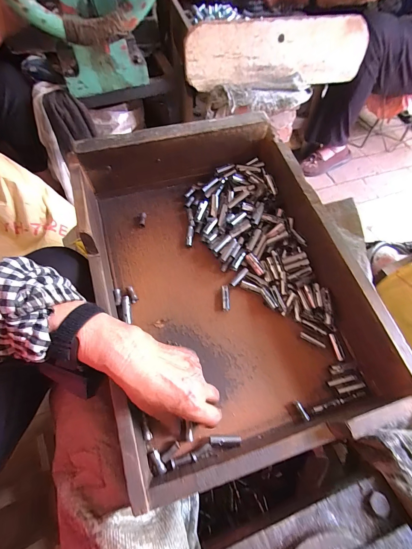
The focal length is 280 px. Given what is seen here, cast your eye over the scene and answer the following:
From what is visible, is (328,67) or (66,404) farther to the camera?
(328,67)

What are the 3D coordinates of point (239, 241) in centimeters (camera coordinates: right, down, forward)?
(5.4, -5.3, 44.2)

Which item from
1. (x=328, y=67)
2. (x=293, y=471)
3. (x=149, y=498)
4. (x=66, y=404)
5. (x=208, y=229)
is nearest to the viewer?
(x=149, y=498)

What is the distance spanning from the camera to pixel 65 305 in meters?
0.306

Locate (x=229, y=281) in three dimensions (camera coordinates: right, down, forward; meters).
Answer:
(0.037, 0.011, 0.433)

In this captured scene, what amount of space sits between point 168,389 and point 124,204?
0.335m

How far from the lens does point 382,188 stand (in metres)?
1.130

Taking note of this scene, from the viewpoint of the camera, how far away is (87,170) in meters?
0.427

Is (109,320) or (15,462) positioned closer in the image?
(109,320)

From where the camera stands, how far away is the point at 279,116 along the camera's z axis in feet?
2.797

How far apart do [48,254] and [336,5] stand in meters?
1.138

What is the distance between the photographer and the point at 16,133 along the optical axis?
0.812 m

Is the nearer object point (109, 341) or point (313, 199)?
point (109, 341)

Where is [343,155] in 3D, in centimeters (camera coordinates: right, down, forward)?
(56.2, -48.8, 114.0)

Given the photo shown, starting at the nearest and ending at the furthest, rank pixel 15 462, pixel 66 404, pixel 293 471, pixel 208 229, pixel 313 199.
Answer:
1. pixel 66 404
2. pixel 313 199
3. pixel 208 229
4. pixel 293 471
5. pixel 15 462

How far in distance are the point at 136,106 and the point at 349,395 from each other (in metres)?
0.962

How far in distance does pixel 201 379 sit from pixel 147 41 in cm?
101.0

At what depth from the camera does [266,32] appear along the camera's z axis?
27.89 inches

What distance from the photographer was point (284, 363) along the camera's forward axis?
15.25 inches

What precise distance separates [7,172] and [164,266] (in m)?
0.470

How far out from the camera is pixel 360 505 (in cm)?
29.3

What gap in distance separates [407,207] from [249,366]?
1050 millimetres

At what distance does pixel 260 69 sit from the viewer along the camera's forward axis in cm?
76.6
